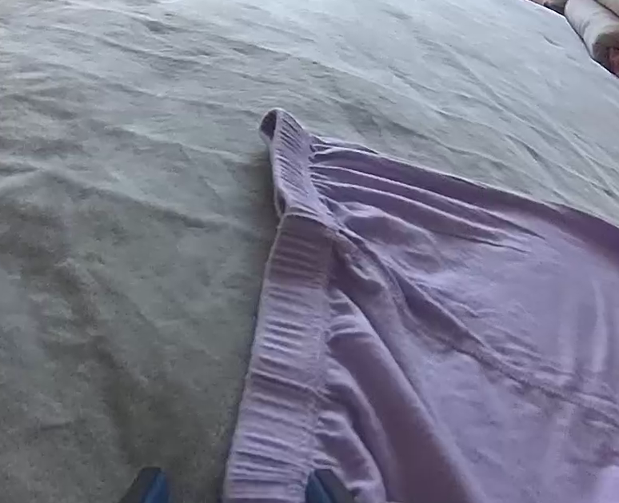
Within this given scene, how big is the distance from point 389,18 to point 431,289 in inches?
19.15

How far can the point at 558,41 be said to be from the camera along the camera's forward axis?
1011mm

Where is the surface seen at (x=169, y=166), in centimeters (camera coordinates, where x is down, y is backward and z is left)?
(-4.0, -27.1, 6.4)

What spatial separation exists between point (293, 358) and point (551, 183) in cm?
30.7

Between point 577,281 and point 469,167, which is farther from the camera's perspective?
point 469,167

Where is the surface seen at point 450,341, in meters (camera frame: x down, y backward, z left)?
(0.035, -0.235, -0.057)

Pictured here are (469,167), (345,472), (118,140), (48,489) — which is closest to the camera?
(48,489)

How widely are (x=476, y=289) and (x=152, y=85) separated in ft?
0.701

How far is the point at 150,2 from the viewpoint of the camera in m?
0.463

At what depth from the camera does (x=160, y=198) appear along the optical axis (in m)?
0.249

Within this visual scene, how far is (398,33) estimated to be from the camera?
0.608 meters

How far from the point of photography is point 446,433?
182 mm

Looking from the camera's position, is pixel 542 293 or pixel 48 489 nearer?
pixel 48 489

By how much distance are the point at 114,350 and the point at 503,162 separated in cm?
32.2

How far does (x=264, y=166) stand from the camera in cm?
29.7

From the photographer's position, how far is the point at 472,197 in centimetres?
34.3

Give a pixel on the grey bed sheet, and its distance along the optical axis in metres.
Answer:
(51, 227), 0.215 metres

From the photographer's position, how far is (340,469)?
0.538ft
